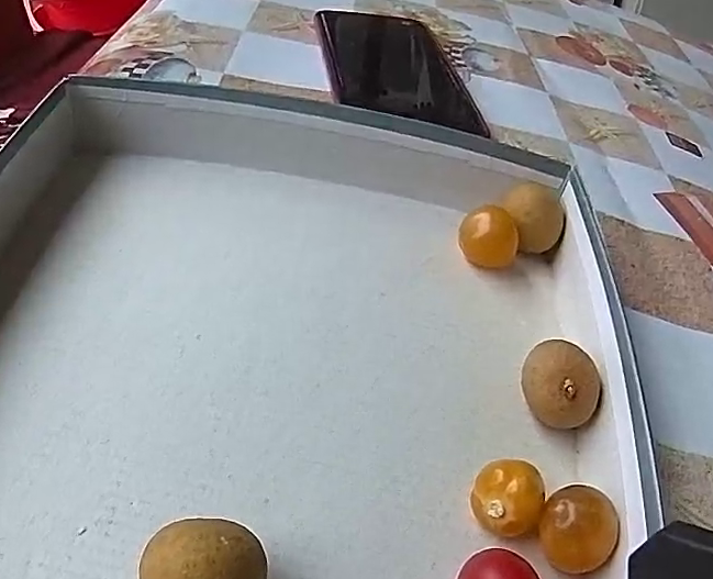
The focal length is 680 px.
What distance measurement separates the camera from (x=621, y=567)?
0.524 feet

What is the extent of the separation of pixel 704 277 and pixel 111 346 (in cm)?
26.6

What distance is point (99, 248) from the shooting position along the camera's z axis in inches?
9.03

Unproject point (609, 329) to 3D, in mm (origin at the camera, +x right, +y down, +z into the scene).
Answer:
(82, 8, 210)

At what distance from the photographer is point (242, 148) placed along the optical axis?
0.28m

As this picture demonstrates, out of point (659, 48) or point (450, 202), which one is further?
point (659, 48)

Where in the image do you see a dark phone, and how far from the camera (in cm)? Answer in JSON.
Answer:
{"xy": [399, 69], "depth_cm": 37.4}

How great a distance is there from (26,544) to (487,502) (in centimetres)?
12.0

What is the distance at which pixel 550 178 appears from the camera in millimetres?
273

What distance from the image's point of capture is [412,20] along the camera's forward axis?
442 mm

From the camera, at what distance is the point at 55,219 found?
23.9 centimetres

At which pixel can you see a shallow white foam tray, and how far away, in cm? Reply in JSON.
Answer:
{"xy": [69, 102], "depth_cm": 26.0}

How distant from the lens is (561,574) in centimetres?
16.9

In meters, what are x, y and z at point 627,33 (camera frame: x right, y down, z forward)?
(0.265, -0.254, 0.582)

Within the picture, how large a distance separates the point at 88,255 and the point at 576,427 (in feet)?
0.57

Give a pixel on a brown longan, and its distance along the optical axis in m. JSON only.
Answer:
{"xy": [201, 576], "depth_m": 0.126}

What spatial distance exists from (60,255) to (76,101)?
0.256ft

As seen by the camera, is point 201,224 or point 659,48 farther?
point 659,48

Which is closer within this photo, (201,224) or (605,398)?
(605,398)

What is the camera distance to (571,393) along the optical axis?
0.633 ft
